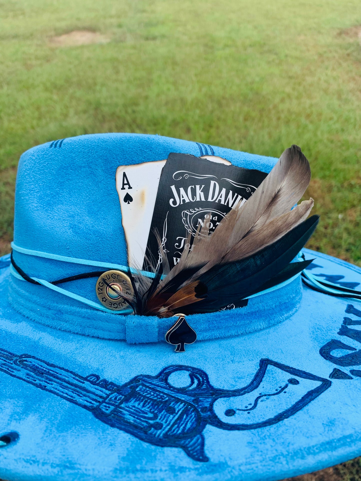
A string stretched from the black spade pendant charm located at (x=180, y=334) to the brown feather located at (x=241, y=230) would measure 7 centimeters.
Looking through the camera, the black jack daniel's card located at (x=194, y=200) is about 29 centimeters away.
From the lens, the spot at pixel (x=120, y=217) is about 30 centimeters away.
